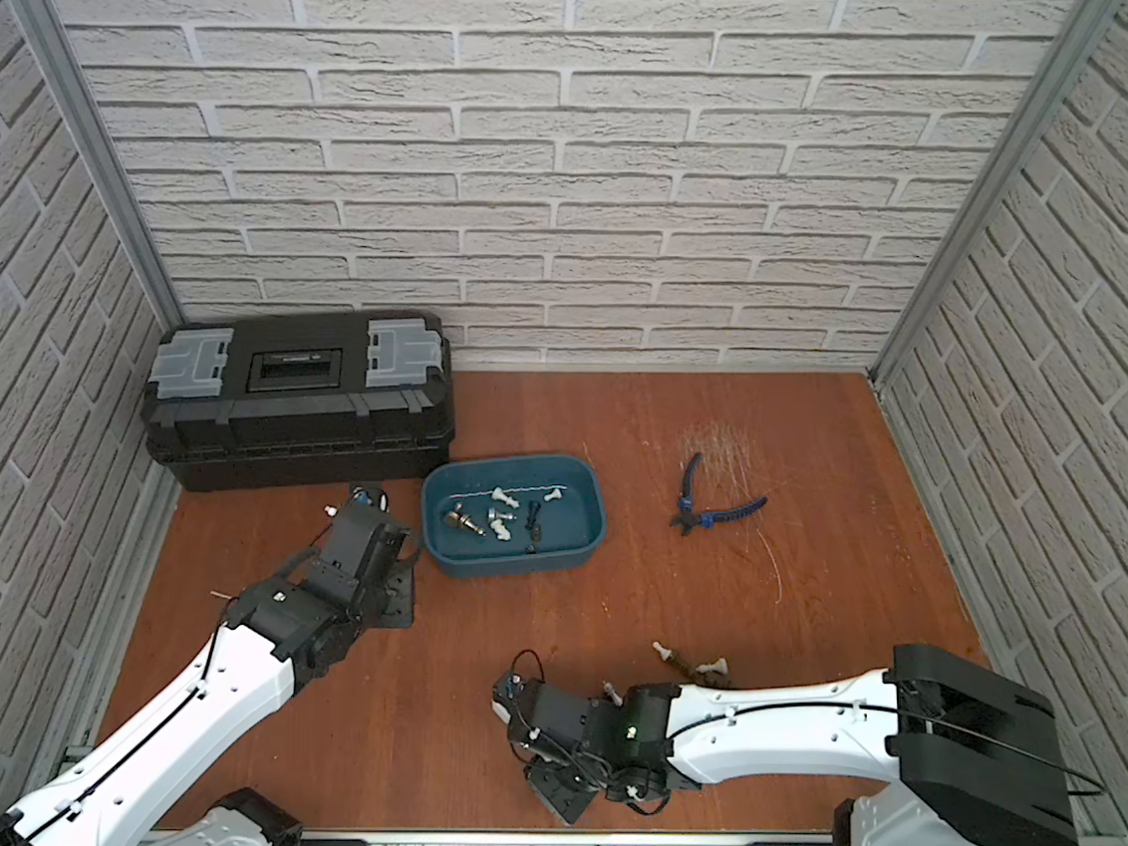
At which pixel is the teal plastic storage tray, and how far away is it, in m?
(486, 517), 1.024 m
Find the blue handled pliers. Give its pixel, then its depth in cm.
(687, 518), 103.2 cm
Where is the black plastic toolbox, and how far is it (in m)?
(274, 402), 0.941 m
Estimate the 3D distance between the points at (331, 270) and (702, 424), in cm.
63.4
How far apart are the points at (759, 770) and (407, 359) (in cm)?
66.5
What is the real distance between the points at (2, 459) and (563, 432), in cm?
74.0
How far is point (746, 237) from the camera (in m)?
1.08
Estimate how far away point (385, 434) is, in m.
0.99
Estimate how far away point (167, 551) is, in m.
1.02
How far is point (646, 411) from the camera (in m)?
1.18
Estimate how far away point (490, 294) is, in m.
1.15
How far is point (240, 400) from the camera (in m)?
0.95
